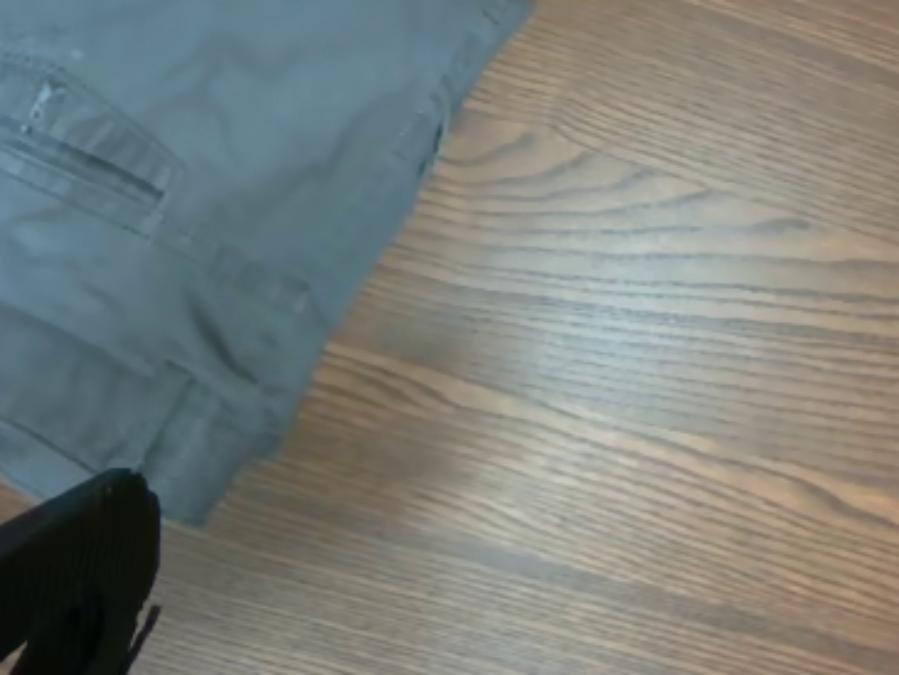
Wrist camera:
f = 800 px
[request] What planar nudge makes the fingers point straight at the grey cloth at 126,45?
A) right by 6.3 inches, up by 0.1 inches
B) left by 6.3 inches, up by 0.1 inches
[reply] B)
